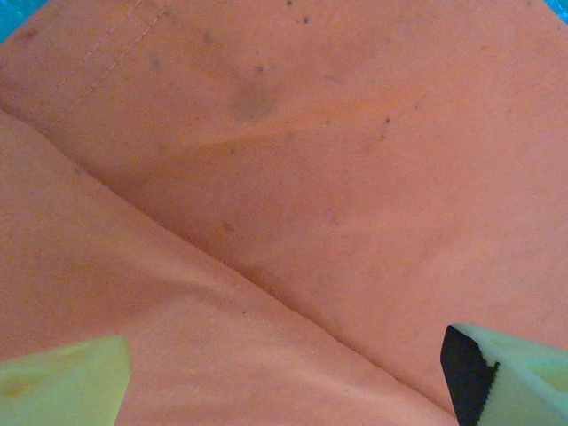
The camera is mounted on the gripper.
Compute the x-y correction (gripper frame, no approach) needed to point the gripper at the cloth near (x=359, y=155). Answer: 3.0 cm right, 3.2 cm up.
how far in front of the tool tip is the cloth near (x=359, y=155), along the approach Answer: 6.7 cm.
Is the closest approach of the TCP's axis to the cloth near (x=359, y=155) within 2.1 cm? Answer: No.
